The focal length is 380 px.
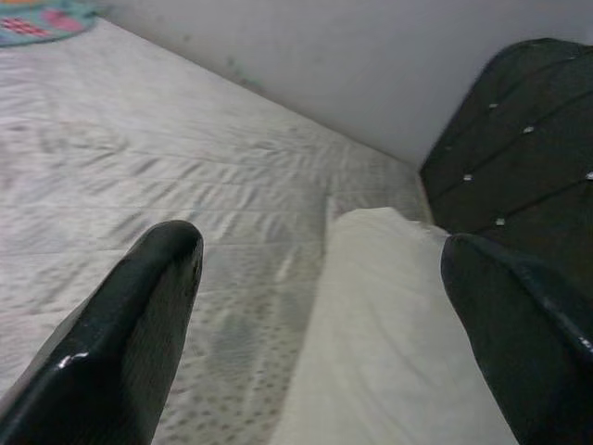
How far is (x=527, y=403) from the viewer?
69 mm

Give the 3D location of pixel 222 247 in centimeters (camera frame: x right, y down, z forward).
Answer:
(-13.8, 4.7, 65.9)

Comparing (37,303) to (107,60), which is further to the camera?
(107,60)

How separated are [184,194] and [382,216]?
0.383 metres

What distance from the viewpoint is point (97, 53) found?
1.109m

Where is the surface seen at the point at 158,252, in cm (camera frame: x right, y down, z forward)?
(-2.9, 0.6, 7.8)

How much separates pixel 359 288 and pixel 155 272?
1.485 ft

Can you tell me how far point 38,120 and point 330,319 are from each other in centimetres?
68.4

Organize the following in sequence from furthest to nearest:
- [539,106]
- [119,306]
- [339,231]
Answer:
[539,106] → [339,231] → [119,306]

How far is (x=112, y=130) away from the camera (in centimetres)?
81.0

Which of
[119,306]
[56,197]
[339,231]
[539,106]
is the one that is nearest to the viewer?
[119,306]

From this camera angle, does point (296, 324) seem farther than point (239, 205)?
No

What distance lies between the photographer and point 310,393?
1.291 ft

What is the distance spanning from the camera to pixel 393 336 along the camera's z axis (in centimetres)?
41.7

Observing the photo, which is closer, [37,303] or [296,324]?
[37,303]

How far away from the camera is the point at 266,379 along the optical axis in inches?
19.58

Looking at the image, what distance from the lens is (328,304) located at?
0.507m

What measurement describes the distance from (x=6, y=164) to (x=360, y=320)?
23.71 inches

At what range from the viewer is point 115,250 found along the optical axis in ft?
1.819

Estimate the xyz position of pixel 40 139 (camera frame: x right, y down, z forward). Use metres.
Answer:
(-0.480, -0.149, 0.688)

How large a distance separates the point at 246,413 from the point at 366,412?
0.172 m

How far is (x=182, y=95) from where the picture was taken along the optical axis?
111.4cm

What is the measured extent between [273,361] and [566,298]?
0.500 m
